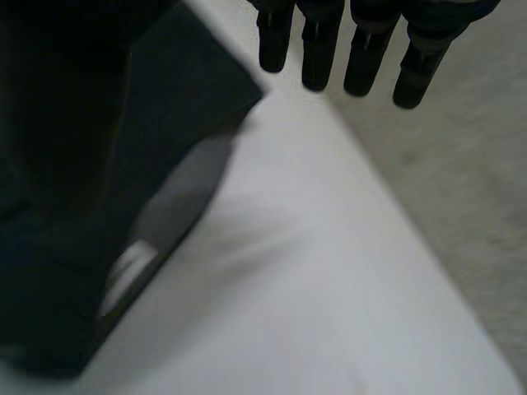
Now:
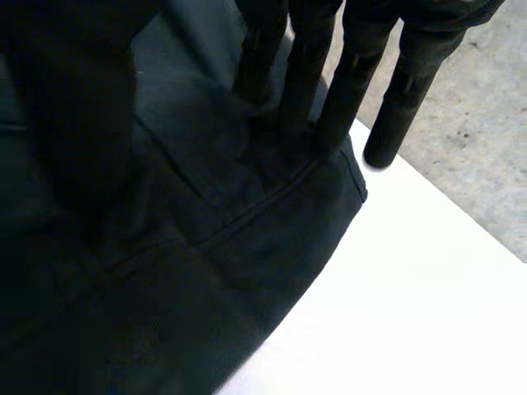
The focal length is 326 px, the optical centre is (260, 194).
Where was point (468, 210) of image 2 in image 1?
[404, 208]
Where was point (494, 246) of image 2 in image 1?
[408, 235]
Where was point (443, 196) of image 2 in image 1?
[387, 195]
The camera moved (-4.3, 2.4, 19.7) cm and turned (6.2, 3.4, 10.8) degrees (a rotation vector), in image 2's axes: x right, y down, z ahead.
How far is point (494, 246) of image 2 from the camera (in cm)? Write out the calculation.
Match in image 1: (408, 235)
Lens distortion: small
Corrected for the turn = (408, 235) rotated by (-6.2, -3.4, -10.8) degrees = (396, 243)
Disparity in x = 396 − 494 = -98 px
Pixels from centre = 396 − 260 = 136 px
Depth = (focal length × move right − pixels from centre × move ahead) / disparity = (326 × (-4.3) − 136 × 19.7) / (-98) = (-1401.8 − 2679.2) / (-98) = -4081 / (-98) = 41.6 cm
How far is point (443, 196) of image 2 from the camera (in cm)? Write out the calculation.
Match in image 1: (387, 195)
Lens distortion: small
Corrected for the turn = (387, 195) rotated by (-6.2, -3.4, -10.8) degrees = (367, 208)
Disparity in x = 367 − 443 = -76 px
Pixels from centre = 367 − 260 = 107 px
Depth = (focal length × move right − pixels from centre × move ahead) / disparity = (326 × (-4.3) − 107 × 19.7) / (-76) = (-1401.8 − 2107.9) / (-76) = -3509.7 / (-76) = 46.2 cm
